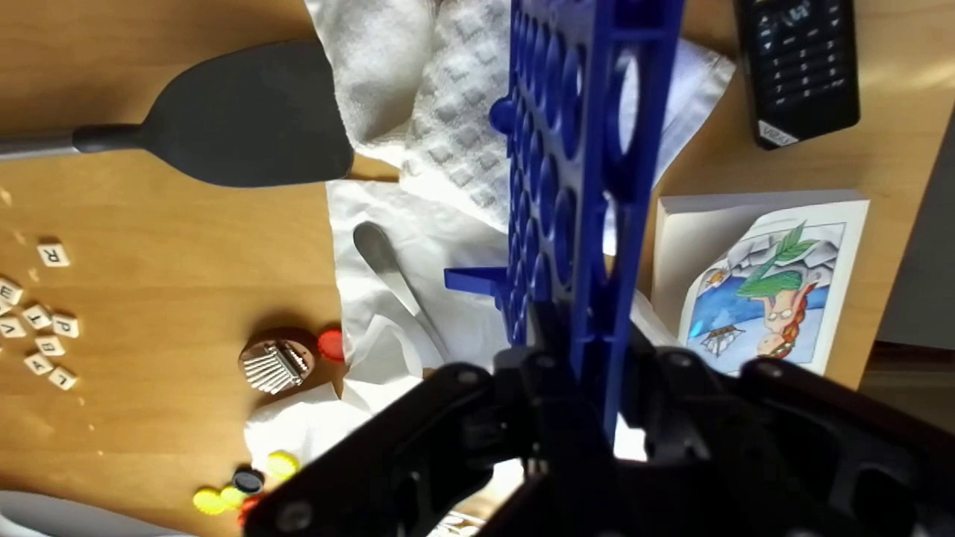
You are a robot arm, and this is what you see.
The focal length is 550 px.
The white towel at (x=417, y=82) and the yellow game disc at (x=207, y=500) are forty-nine centimetres apart.
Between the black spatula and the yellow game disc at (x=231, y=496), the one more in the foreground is the black spatula.
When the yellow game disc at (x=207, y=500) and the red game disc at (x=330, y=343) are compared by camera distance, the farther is the yellow game disc.
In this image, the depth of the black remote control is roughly thirty-one centimetres.
